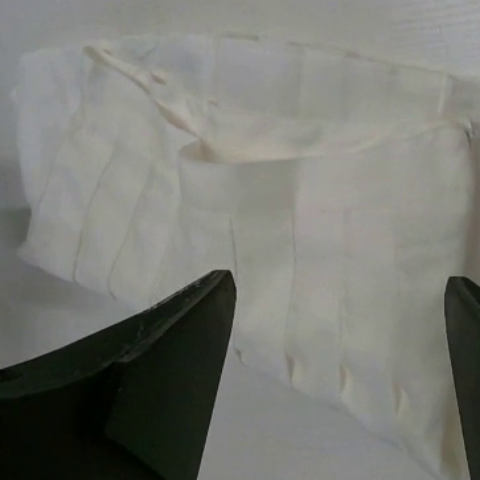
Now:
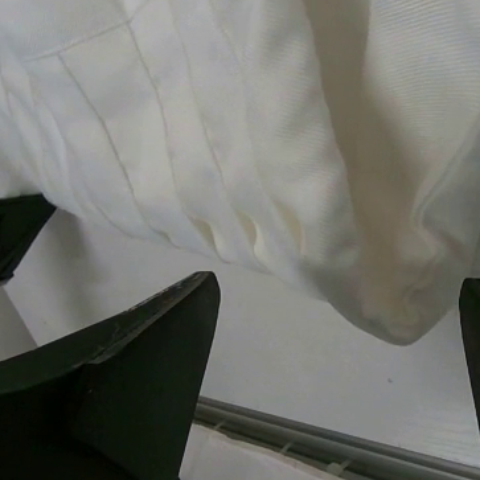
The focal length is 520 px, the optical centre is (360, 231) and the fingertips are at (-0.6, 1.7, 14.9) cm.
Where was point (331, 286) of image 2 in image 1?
[416, 446]
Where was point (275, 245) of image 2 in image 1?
[366, 397]
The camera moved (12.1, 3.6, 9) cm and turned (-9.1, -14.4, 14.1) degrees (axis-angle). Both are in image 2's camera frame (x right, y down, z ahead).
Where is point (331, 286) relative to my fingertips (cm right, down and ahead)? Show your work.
Same point in image 1: (416, 446)
Lens distortion: small
Corrected for the turn = (416, 446) rotated by (9.1, 14.4, -14.1) degrees = (591, 330)
Shift in x = 591 − 331 = 260 px
Pixels from centre = 591 − 360 = 231 px
Depth = (focal length × move right − pixels from centre × move ahead) ÷ shift = (520 × 12.1 − 231 × 9) ÷ 260 = (6292 − 2079) ÷ 260 = 4213 ÷ 260 = 16.2 cm
Right of the camera = (x − centre x) × depth ÷ focal length = (331 − 360) × 16.2 ÷ 520 = -0.9 cm
Down from the camera = (y − centre y) × depth ÷ focal length = (286 − 231) × 16.2 ÷ 520 = 1.7 cm
Offset = (right, down, depth) − fingertips = (-0.9, 1.7, 16.2) − (-0.6, 1.7, 14.9) = (-0.3, 0.0, 1.3) cm
Between the fingers? maybe
